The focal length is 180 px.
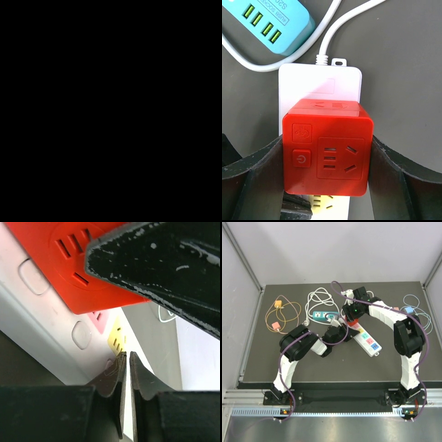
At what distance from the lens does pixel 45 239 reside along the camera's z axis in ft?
0.253

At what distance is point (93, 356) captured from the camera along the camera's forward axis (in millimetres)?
127

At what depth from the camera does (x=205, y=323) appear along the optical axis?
2.56 inches

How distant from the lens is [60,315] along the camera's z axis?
0.103 meters

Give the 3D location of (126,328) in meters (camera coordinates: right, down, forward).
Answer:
(0.016, -0.003, 0.171)

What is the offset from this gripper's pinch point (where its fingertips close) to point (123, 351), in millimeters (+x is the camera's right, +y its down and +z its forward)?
(-2, -2, 13)

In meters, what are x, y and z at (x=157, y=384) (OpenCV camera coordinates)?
(0.021, 0.024, 0.079)

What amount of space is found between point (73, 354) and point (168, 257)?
7.9 cm

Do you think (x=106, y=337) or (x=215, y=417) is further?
(x=106, y=337)

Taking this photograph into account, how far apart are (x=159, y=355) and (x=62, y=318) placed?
1.027 ft

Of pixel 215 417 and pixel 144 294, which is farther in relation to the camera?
pixel 144 294

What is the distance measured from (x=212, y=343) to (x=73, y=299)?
59.4cm

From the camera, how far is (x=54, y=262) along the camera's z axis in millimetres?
84

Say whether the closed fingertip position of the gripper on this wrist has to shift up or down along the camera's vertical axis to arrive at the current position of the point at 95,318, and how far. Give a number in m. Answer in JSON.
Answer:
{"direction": "up", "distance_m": 0.029}

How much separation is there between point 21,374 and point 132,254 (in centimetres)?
9.6

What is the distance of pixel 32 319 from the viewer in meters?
0.090

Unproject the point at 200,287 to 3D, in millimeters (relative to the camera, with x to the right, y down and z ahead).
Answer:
(32, -16, 60)

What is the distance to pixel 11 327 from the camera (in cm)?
9.7

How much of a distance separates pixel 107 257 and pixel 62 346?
0.059 meters

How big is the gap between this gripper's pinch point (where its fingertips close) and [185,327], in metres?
0.512

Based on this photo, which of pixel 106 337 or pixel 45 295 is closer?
pixel 45 295

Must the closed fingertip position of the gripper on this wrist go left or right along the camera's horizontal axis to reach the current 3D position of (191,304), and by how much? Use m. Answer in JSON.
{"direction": "right", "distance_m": 0.017}

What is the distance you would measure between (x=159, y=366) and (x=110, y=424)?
0.334 m

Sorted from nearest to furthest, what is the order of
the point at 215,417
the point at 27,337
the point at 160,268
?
the point at 215,417
the point at 160,268
the point at 27,337

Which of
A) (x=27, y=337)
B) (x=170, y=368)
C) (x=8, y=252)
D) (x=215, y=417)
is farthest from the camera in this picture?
(x=170, y=368)

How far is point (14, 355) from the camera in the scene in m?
0.109

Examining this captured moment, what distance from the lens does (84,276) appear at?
8.3 centimetres
